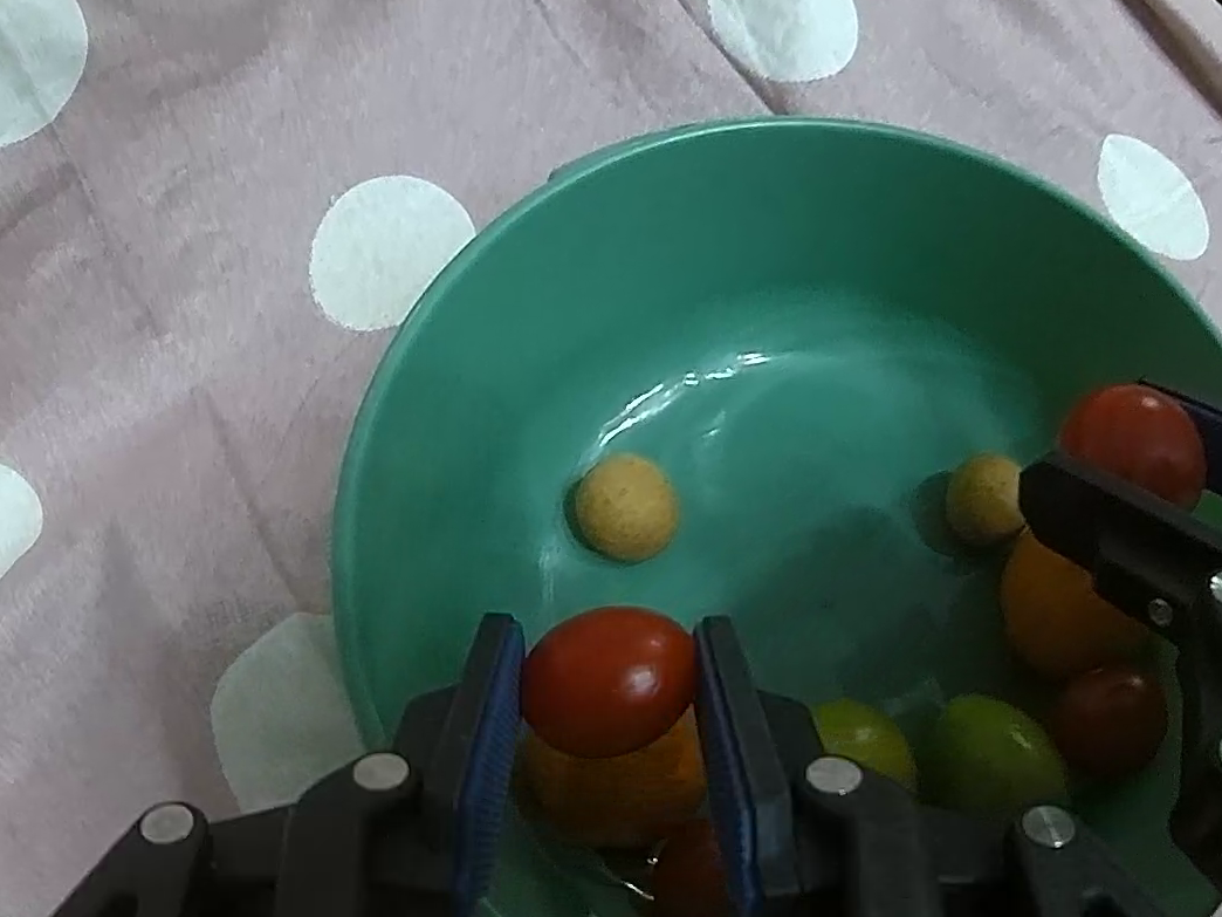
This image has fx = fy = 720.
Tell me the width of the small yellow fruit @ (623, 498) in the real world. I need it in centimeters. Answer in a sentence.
Edge to edge, the small yellow fruit @ (623, 498) spans 2.8 centimeters.
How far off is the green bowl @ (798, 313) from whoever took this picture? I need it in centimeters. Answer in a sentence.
Seen from the camera, the green bowl @ (798, 313) lies at a depth of 21.1 centimeters.
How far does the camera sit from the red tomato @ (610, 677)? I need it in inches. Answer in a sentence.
Relative to the camera, the red tomato @ (610, 677) sits at a depth of 4.3 inches.
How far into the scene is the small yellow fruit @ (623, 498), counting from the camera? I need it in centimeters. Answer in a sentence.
The depth of the small yellow fruit @ (623, 498) is 18.2 centimeters.
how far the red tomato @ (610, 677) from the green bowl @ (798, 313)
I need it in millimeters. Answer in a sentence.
The 3D distance between the red tomato @ (610, 677) and the green bowl @ (798, 313) comes to 141 millimeters.
